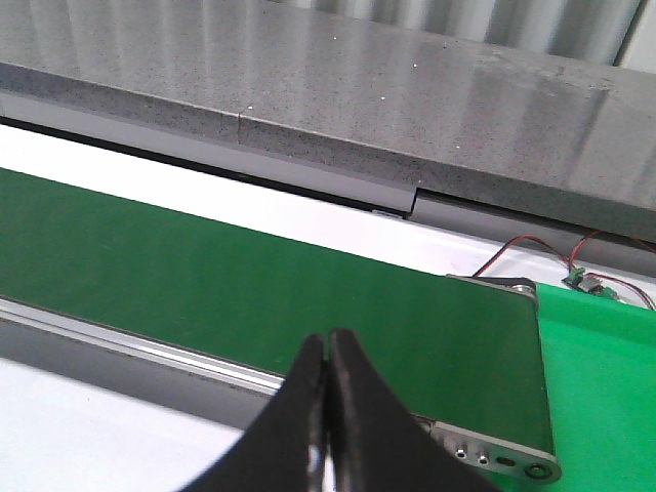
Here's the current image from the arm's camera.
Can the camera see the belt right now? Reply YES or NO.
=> YES
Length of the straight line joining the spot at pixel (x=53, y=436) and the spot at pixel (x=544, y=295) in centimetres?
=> around 43.6 centimeters
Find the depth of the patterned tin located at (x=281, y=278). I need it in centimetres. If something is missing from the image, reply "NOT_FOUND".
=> NOT_FOUND
